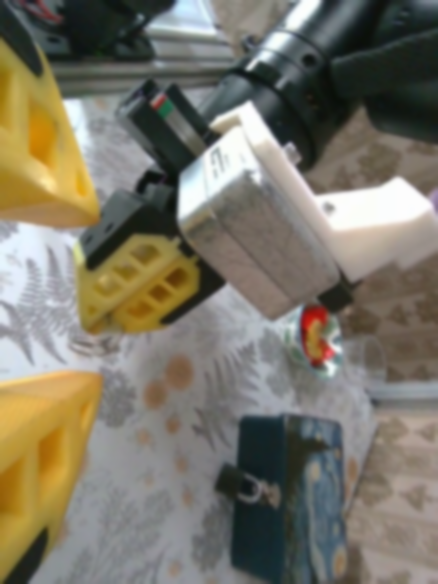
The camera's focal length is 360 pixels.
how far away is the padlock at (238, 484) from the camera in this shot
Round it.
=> 16 inches.
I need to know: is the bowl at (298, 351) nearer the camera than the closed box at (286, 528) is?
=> No.
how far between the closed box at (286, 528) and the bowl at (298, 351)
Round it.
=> 9 inches.
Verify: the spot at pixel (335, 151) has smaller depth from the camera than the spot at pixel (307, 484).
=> No.
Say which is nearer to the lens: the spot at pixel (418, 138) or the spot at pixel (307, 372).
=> The spot at pixel (418, 138).
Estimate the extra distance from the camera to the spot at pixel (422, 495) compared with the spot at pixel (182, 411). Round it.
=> 6 inches.
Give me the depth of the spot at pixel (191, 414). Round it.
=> 16 inches.
